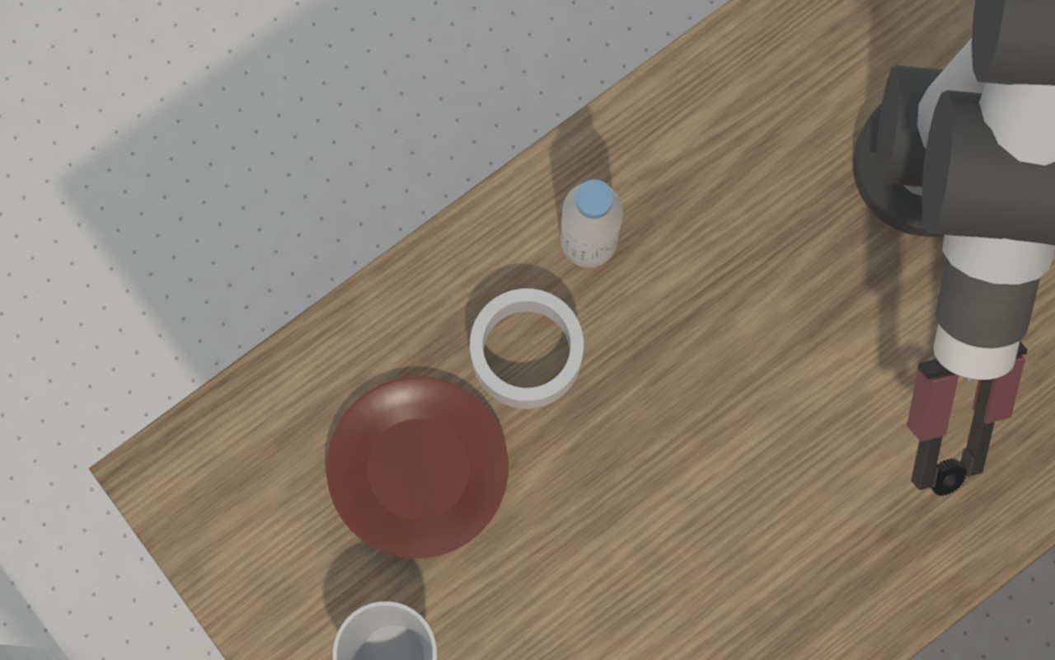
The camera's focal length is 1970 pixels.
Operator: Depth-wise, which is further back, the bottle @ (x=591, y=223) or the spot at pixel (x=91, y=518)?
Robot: spot at pixel (x=91, y=518)
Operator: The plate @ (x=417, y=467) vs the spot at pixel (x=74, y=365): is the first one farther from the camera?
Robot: No.
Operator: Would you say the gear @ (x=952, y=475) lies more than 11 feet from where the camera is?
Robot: No.
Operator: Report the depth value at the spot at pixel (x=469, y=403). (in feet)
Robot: 5.6
